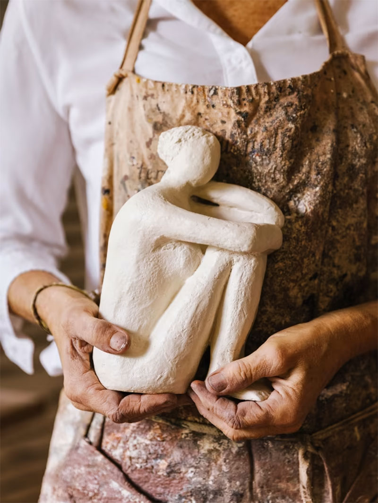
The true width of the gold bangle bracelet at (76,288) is 0.07 metres.
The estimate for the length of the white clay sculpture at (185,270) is 0.23 metres.
